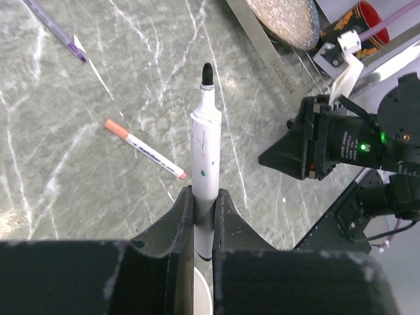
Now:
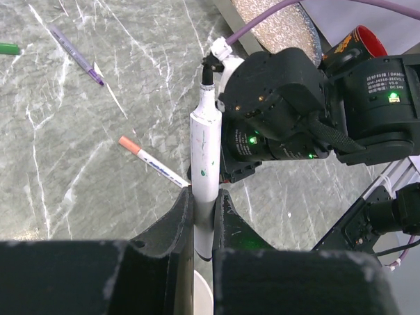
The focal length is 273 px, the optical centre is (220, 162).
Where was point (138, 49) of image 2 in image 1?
[124, 20]
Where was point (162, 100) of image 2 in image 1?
[151, 79]
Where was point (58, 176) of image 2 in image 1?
[38, 164]
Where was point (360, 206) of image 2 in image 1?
[353, 190]
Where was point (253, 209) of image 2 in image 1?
[248, 195]
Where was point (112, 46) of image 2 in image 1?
[94, 16]
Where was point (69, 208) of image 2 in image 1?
[53, 199]
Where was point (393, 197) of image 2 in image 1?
[386, 181]
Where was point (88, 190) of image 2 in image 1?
[73, 179]
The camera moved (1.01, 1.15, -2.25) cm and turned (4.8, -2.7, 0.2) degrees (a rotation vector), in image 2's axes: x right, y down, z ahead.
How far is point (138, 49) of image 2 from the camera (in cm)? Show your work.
In image 1: (124, 20)
Lens distortion: small
With the camera's turn undone = (124, 20) rotated by (-4.8, 2.7, -0.2) degrees = (141, 50)
Shift in x = 141 - 138 = 3 px, too small to triangulate
Depth by eye ≈ 44.2 cm
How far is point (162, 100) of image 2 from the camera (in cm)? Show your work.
In image 1: (151, 79)
Lens distortion: small
With the camera's turn undone = (151, 79) rotated by (-4.8, 2.7, -0.2) degrees = (166, 104)
Shift in x = 166 - 162 = 4 px, too small to triangulate
Depth by eye ≈ 43.1 cm
